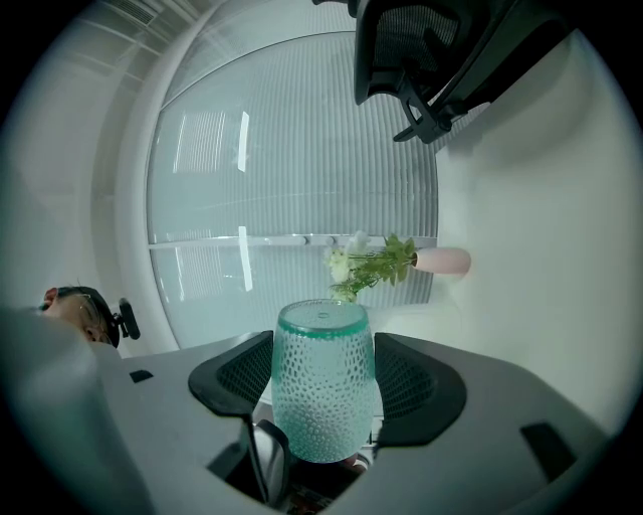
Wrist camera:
closer: point (359, 160) or point (439, 214): point (439, 214)
true distance point (310, 346) to point (439, 214): 46.2 cm
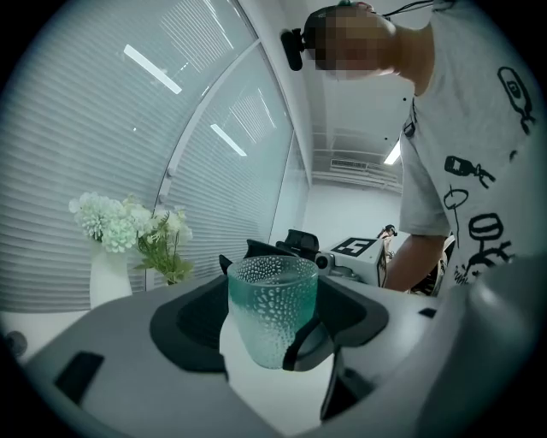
closer: the cup near (271, 308) or point (321, 216): the cup near (271, 308)
true distance the cup near (271, 308) to point (321, 216): 358.6 cm
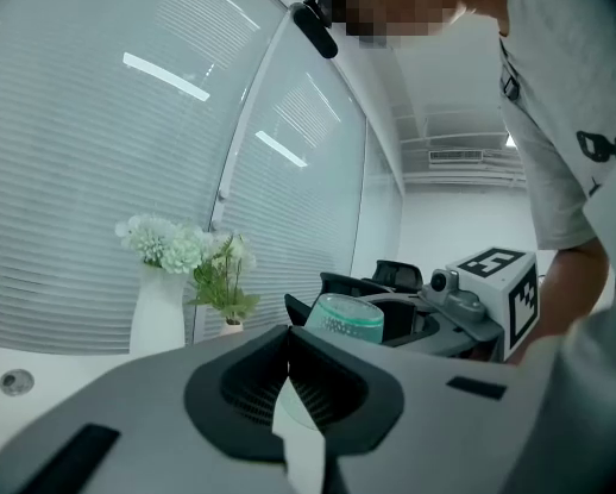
closer: point (225, 182) or point (332, 104): point (225, 182)
true distance point (332, 104) to point (225, 182): 96.2 cm
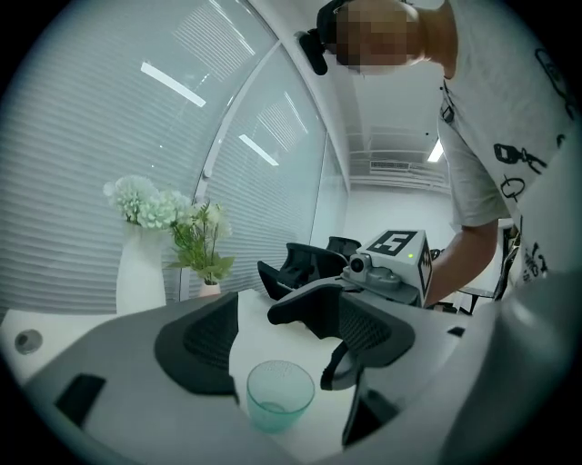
closer: point (397, 150) or point (182, 272): point (182, 272)
true distance point (397, 150) to point (182, 272): 390.7 cm
